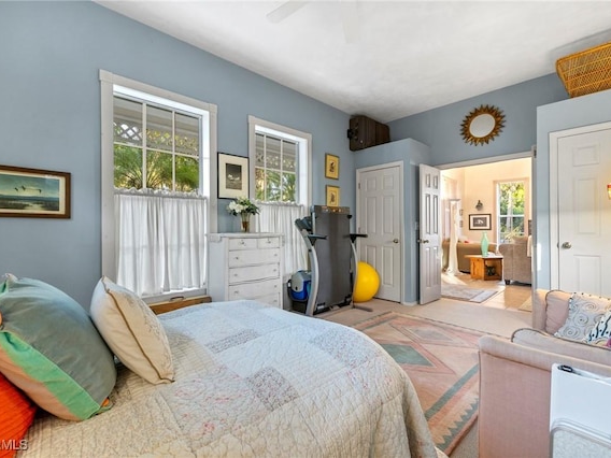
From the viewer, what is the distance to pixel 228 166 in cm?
317

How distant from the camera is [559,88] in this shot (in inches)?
139

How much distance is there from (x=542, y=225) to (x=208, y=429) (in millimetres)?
3766

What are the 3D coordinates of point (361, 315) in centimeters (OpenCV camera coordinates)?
(71, 110, 366)

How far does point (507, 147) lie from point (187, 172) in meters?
4.12

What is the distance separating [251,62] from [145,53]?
1.10 metres

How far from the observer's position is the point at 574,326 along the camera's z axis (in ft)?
4.70

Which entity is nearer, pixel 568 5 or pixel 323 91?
pixel 568 5

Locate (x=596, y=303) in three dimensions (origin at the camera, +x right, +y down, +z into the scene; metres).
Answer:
(1.43, 0.37, 1.44)

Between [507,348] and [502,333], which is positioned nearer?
[507,348]

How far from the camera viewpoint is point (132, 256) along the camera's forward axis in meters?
2.54

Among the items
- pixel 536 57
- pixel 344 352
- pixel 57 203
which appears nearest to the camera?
pixel 344 352

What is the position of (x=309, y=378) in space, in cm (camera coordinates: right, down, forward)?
(1, 49, 93)

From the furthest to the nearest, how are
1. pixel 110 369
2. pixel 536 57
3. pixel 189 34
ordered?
pixel 536 57 > pixel 189 34 > pixel 110 369

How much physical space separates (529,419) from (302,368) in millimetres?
900

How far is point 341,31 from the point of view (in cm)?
274

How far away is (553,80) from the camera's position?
140 inches

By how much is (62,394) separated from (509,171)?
9.56m

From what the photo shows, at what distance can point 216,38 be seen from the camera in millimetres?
2790

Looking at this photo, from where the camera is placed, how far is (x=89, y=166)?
228 centimetres

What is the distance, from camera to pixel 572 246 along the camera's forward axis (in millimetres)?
3005

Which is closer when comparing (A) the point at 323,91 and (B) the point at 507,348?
(B) the point at 507,348

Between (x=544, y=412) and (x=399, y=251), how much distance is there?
3315 mm
